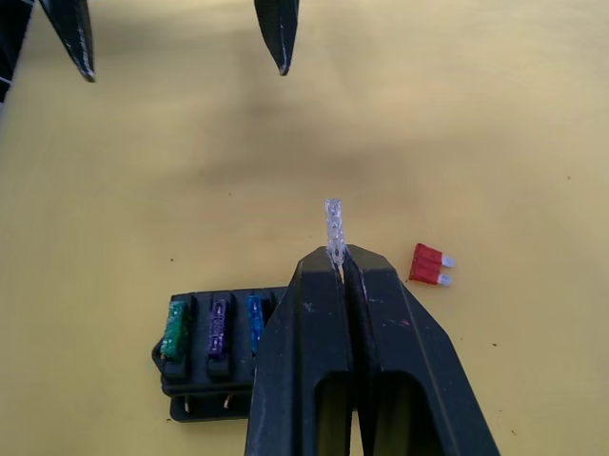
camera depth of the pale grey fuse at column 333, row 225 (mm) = 108
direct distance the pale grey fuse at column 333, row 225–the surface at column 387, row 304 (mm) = 43
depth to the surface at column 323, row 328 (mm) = 64
